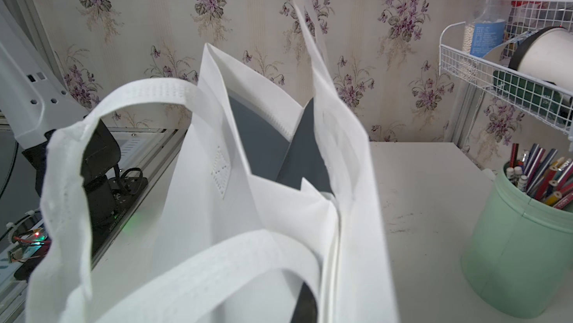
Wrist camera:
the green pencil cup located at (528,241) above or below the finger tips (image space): above
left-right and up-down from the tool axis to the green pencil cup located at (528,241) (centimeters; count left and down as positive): (-23.1, 13.1)
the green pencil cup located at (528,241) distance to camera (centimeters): 28.8
